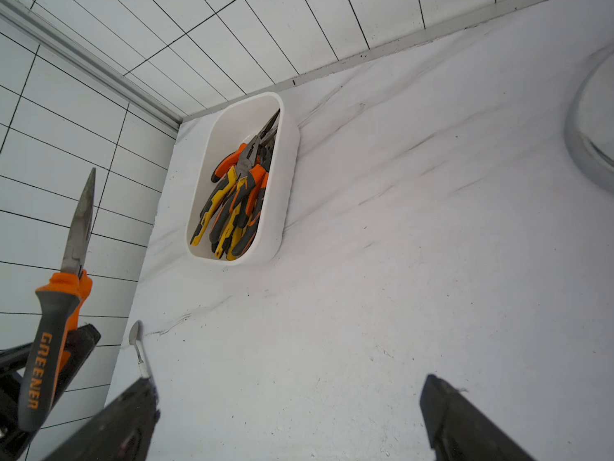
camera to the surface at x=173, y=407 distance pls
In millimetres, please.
441
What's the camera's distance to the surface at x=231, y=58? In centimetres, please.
50.0
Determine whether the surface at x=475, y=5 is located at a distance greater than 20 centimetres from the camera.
yes
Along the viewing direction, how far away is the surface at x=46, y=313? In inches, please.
6.7
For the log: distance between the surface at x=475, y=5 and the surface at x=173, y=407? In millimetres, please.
689
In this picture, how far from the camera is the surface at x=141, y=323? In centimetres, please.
55.4
